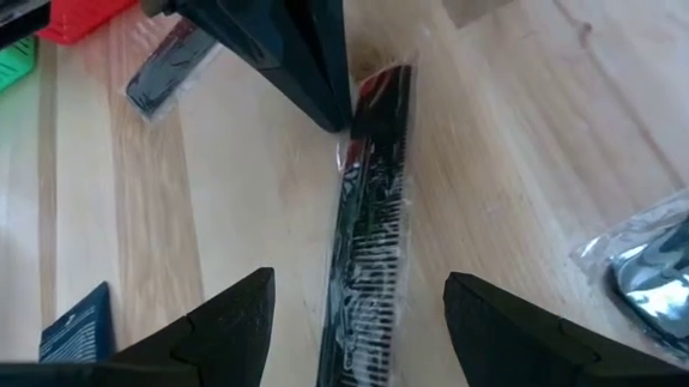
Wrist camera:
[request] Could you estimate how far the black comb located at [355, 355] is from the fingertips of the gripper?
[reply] 1.3 in.
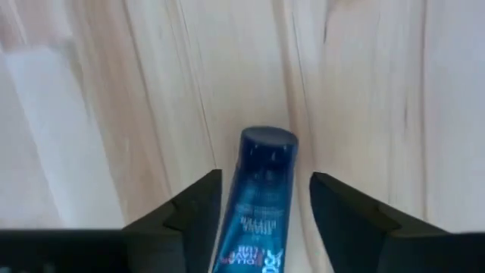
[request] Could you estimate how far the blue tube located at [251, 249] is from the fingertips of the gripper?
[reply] 1.1 in.
